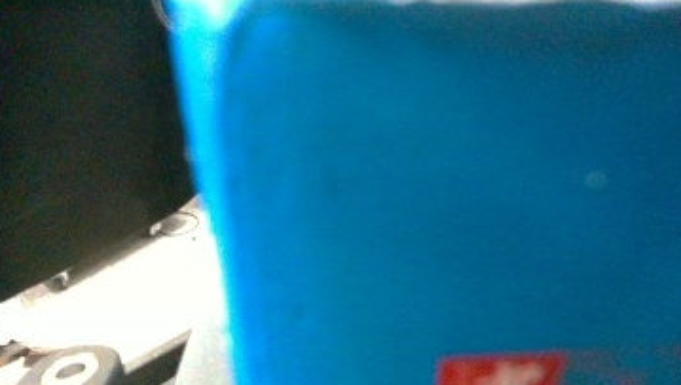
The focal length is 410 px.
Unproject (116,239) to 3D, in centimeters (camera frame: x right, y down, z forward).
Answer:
(-87.9, 18.7, 161.9)

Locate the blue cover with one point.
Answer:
[475, 215]

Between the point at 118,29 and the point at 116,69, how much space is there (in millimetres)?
127

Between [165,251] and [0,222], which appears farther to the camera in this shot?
[165,251]

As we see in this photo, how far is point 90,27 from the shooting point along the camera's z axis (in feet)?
4.164

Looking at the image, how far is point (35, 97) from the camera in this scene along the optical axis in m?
1.221

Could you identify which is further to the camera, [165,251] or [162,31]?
[165,251]

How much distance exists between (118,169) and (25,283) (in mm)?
486

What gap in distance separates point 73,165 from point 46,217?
0.192 m

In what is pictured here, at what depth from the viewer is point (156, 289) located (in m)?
1.522

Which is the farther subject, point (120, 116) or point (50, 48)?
point (120, 116)

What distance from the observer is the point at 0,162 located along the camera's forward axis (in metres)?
1.213

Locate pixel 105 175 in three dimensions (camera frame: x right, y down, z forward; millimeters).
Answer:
(-845, -61, 1483)

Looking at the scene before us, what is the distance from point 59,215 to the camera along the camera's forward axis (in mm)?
1409

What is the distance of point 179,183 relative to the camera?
1.750m

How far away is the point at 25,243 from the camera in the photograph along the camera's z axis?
4.447ft

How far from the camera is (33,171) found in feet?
4.235

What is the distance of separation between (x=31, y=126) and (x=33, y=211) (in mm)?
285
